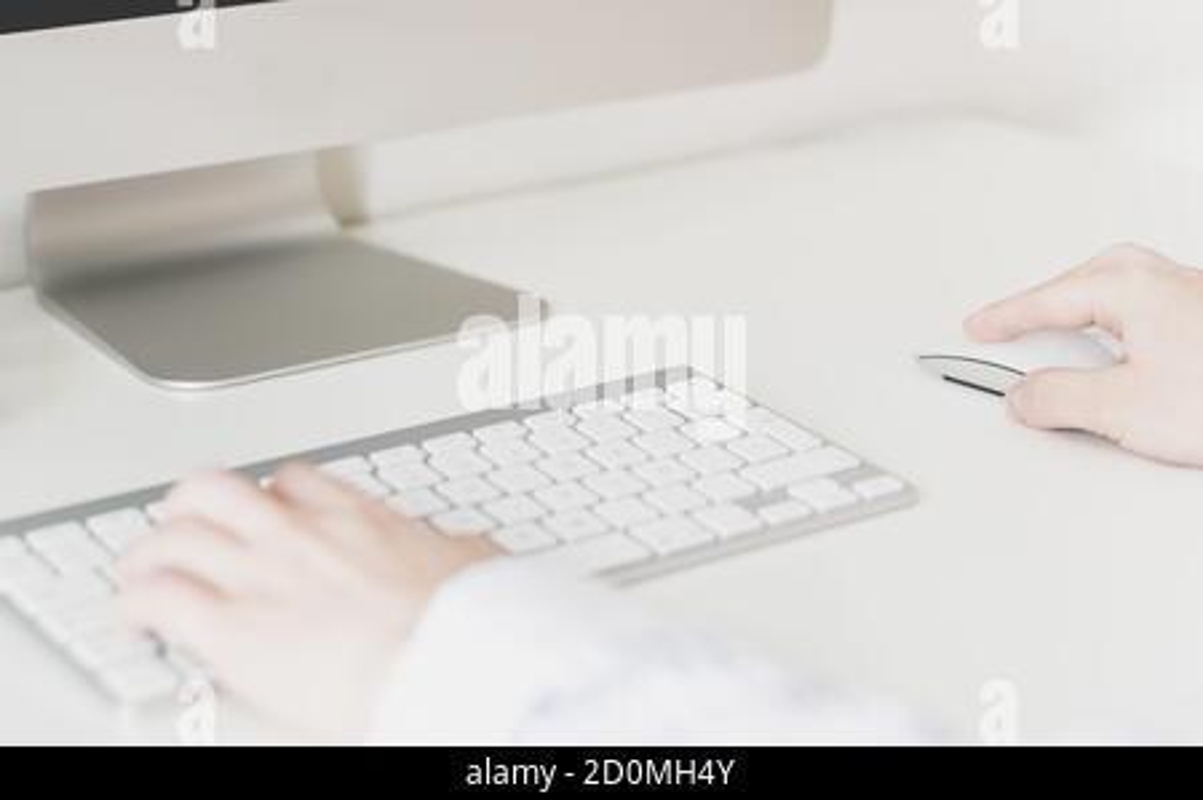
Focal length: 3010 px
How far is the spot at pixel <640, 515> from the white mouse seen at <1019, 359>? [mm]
234mm
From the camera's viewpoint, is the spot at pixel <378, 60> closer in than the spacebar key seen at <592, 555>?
no
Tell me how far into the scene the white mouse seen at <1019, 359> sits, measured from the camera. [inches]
48.1in
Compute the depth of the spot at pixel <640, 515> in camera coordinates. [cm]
105.6cm
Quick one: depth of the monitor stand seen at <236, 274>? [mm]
1349mm
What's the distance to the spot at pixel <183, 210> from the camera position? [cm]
136.4cm
